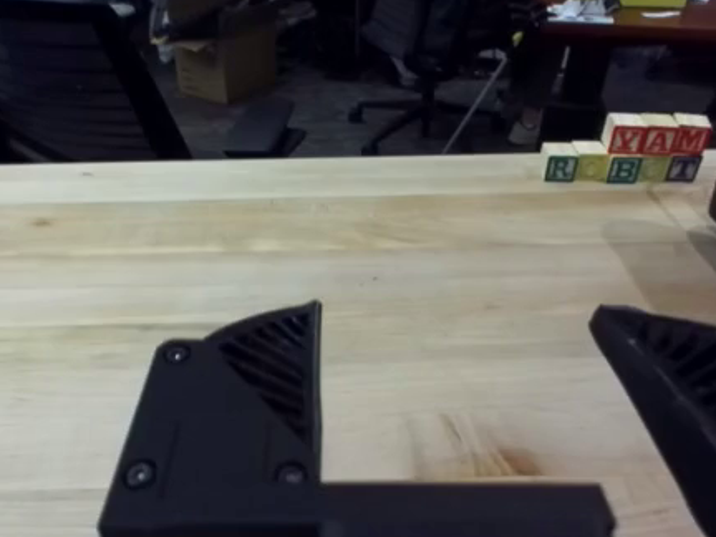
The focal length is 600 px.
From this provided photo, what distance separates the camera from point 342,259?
508mm

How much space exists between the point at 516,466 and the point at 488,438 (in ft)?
0.07

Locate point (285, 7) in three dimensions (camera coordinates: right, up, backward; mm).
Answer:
(-390, 1403, -3230)

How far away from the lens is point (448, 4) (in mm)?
2053

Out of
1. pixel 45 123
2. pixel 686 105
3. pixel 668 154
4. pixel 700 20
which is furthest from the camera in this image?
pixel 686 105

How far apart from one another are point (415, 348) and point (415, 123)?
260.0 cm

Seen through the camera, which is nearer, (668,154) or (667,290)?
(667,290)

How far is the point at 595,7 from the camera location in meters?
1.54

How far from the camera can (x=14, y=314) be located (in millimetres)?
441

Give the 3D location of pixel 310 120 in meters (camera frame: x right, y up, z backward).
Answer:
(-0.234, 0.728, -2.956)

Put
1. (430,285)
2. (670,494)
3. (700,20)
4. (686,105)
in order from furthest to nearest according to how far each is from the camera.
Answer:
1. (686,105)
2. (700,20)
3. (430,285)
4. (670,494)

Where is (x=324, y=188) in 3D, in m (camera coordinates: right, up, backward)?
(-0.035, 0.081, -0.607)

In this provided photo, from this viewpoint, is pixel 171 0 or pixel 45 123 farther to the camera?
pixel 171 0

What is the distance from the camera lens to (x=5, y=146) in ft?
3.69

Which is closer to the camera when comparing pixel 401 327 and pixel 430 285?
pixel 401 327

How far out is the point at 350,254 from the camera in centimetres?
51.3

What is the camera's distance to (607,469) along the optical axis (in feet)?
1.14

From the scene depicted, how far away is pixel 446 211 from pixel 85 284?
325 millimetres

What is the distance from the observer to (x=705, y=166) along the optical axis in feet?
2.15

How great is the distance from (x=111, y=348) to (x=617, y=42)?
1516 millimetres

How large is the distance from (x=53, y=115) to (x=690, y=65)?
3.57 metres

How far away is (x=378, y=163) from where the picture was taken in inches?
25.72

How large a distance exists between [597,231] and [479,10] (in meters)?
1.74
